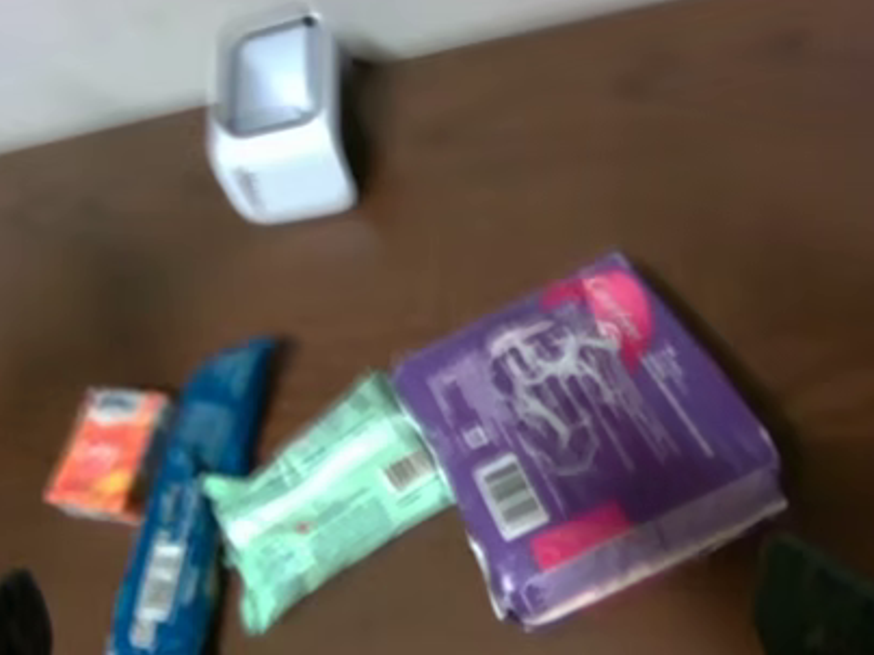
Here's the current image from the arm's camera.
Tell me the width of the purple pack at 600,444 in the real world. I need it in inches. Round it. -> 5
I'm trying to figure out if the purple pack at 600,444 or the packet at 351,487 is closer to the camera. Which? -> purple pack
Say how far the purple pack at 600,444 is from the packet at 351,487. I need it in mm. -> 118
